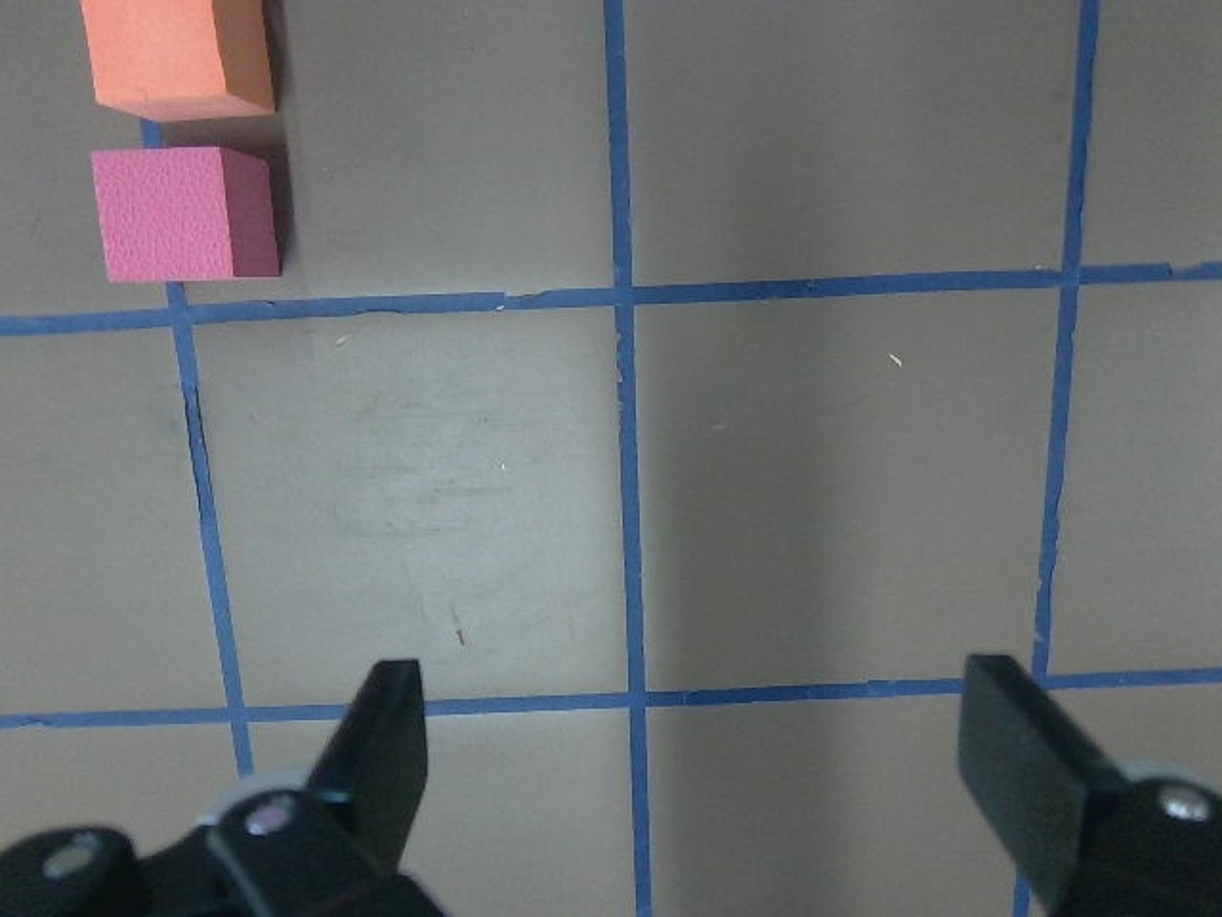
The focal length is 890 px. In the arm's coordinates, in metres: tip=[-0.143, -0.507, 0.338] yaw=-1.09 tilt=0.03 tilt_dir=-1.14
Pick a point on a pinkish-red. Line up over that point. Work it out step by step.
Pinkish-red: pixel (184, 213)
Going straight down, the gripper lands at: (646, 398)
Gap right in the image ≈ -0.214 m
Gap up in the image ≈ 0.099 m
Image right, in the arm's axes = (cos(yaw), sin(yaw)) = (cos(-1.09), sin(-1.09)) = (0.462, -0.887)
Image up, in the arm's axes = (-sin(yaw), cos(yaw)) = (0.887, 0.462)
Move = gap right · image right + gap up · image up = -0.214 · (0.462, -0.887) + 0.099 · (0.887, 0.462) = (-0.011, 0.236) m
Goal = tip + move = (-0.143, -0.507) + (-0.011, 0.236) = (-0.154, -0.271) m
Length of the move = √((-0.011)² + 0.236²) = 0.236 m
Lined up already (within 0.02 m)? 0.236 ≥ 0.02, so no
